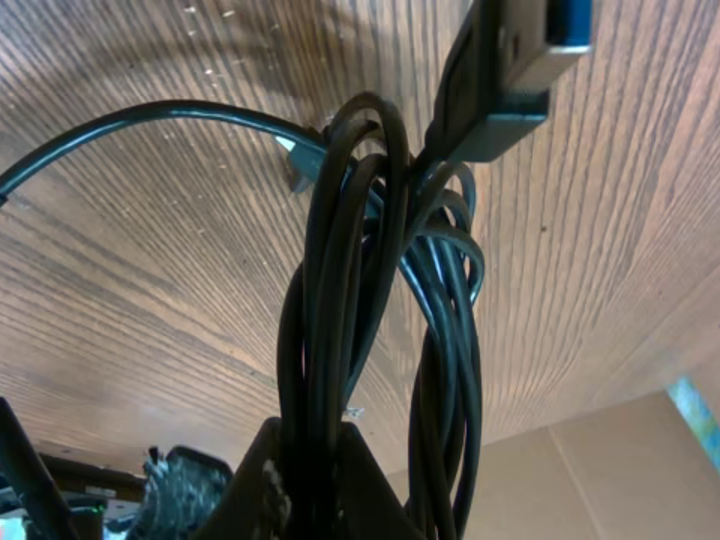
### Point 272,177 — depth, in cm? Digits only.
19.5

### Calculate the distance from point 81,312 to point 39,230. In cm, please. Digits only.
6.5

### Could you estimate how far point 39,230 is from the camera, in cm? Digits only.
18.1

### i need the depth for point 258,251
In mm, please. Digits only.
233

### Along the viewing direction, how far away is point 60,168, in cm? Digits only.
16.1

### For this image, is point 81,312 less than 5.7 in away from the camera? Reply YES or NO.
NO

